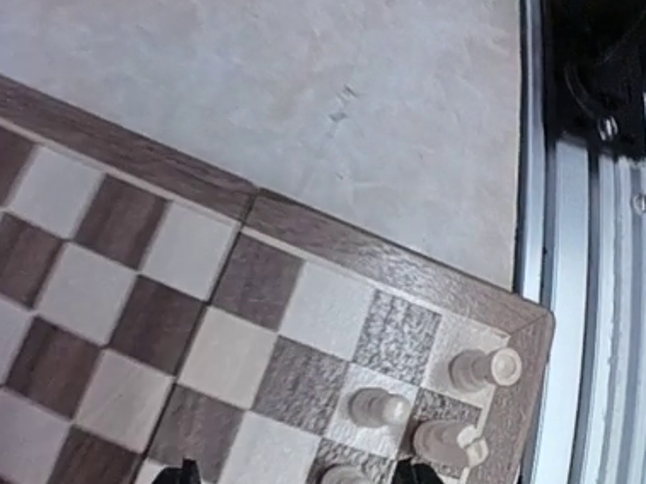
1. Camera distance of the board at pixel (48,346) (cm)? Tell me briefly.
Close to 20.2 cm.
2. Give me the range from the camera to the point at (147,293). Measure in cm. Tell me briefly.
About 21.6 cm.
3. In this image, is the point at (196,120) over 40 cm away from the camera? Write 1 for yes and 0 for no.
0
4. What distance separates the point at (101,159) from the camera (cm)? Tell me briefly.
It's about 22.4 cm away.
